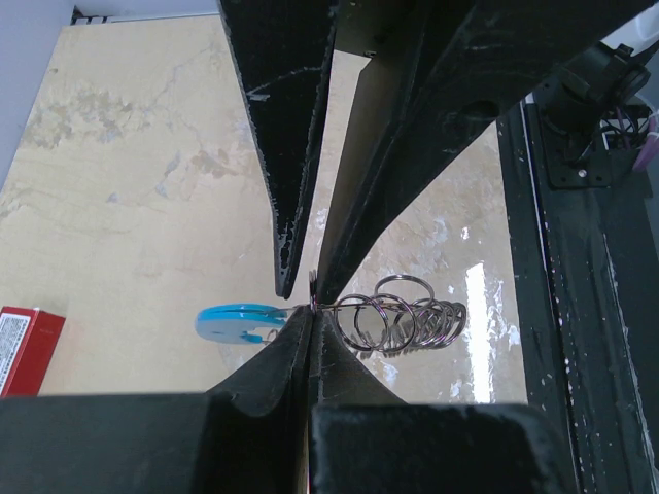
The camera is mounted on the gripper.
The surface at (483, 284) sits 45.7 centimetres from the camera.
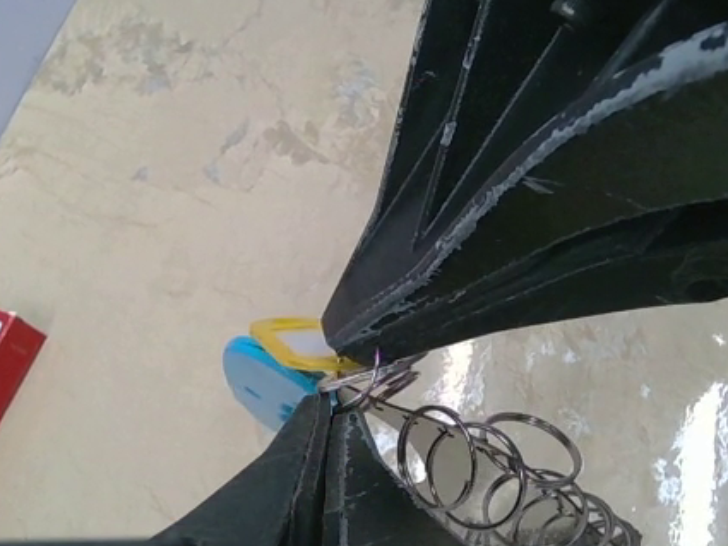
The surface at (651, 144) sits 6.7 centimetres from the camera.
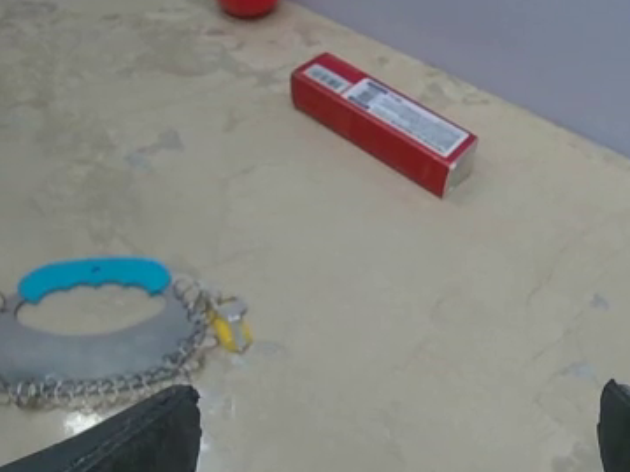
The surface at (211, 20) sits 80.2 centimetres from the camera.
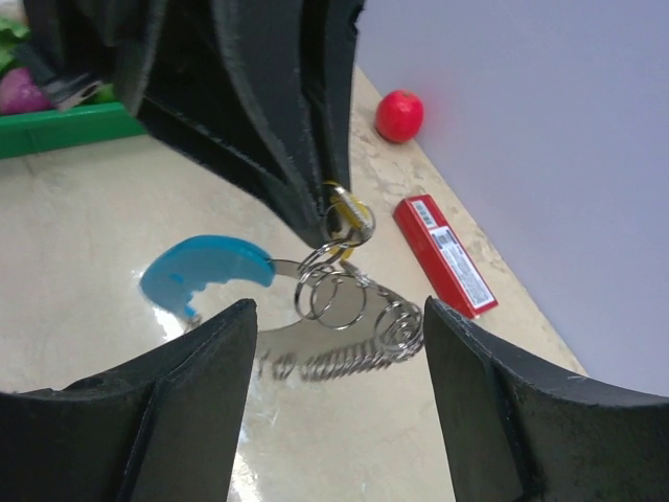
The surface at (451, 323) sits 11.6 centimetres from the camera.
